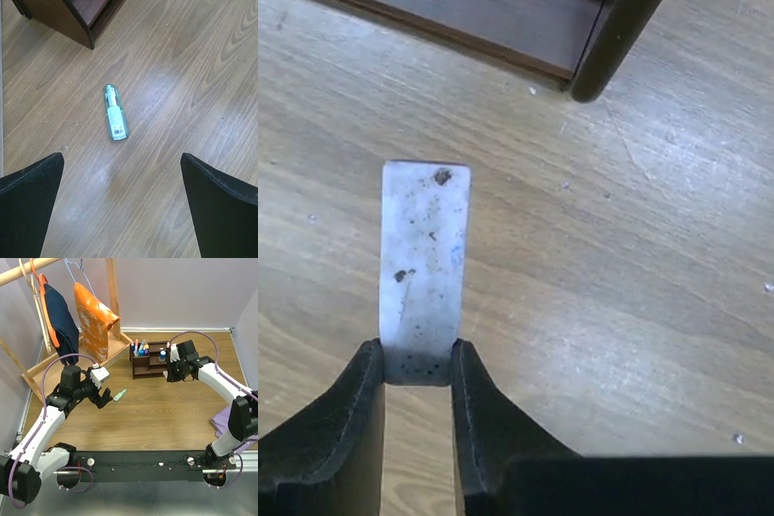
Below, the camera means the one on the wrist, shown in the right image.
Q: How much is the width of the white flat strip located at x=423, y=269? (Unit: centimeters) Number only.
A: 2.0
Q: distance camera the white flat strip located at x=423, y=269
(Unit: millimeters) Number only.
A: 136
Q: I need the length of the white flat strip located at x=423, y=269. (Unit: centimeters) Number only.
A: 5.3
